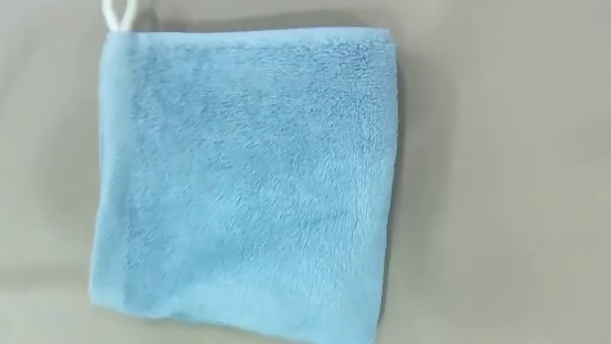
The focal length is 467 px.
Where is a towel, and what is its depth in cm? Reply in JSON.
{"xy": [248, 182], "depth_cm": 26.8}
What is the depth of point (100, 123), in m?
0.283
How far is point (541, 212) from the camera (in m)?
0.222
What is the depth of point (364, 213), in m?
0.250
